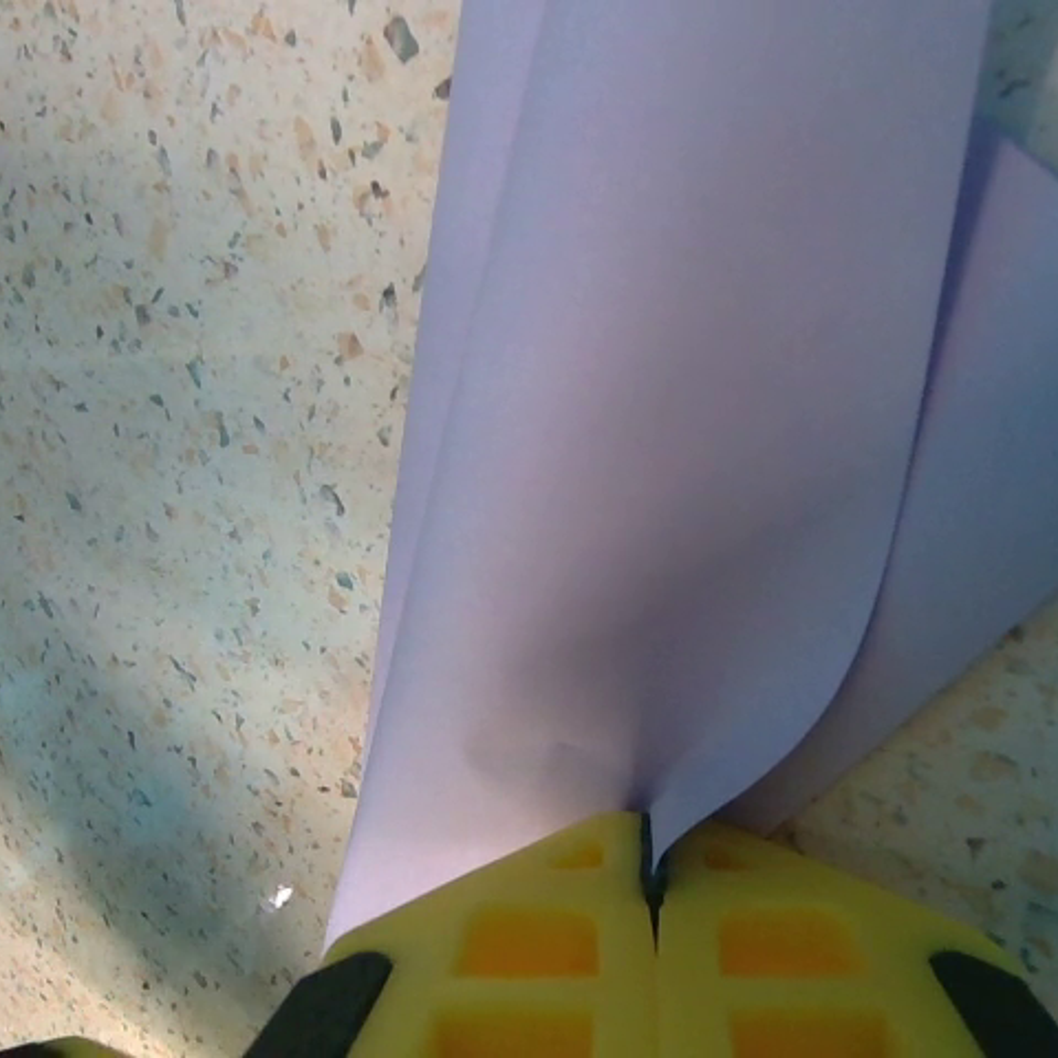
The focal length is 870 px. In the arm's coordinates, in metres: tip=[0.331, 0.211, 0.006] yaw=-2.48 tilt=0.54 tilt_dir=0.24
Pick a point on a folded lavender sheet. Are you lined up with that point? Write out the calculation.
Folded lavender sheet: at (666, 419)
Going straight down, the gripper lands at: (665, 852)
Error right in the picture ≈ 0.003 m
Error up in the picture ≈ 0.048 m
Picture right, in the arm's axes = (cos(yaw), sin(yaw)) = (cos(-2.48), sin(-2.48)) = (-0.789, -0.614)
Picture up, in the arm's axes = (-sin(yaw), cos(yaw)) = (0.614, -0.789)
Move = error right · picture right + error up · picture up = 0.003 · (-0.789, -0.614) + 0.048 · (0.614, -0.789) = (0.027, -0.040) m
New position = tip + move = (0.331, 0.211) + (0.027, -0.040) = (0.358, 0.171) m
Distance to move = √(0.027² + (-0.040)²) = 0.048 m
Lined up (within 0.02 m)? 0.048 ≥ 0.02, so no
